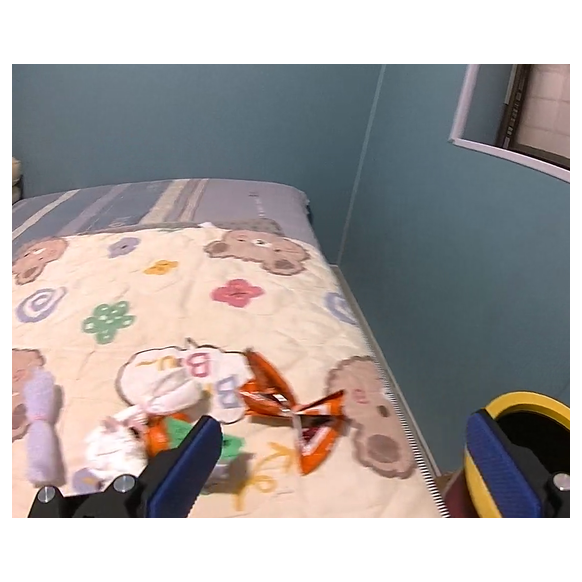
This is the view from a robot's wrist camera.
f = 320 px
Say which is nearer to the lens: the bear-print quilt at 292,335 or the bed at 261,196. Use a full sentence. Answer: Of the bear-print quilt at 292,335 and the bed at 261,196, the one in front from the camera's view is the bear-print quilt.
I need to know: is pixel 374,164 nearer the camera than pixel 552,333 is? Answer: No.
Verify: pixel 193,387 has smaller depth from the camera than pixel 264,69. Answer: Yes.
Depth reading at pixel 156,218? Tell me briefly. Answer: The depth of pixel 156,218 is 1001 mm.
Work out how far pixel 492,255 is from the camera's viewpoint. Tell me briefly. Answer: Pixel 492,255 appears at a camera distance of 644 mm.
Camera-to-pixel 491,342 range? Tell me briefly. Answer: The distance from the camera to pixel 491,342 is 625 mm.
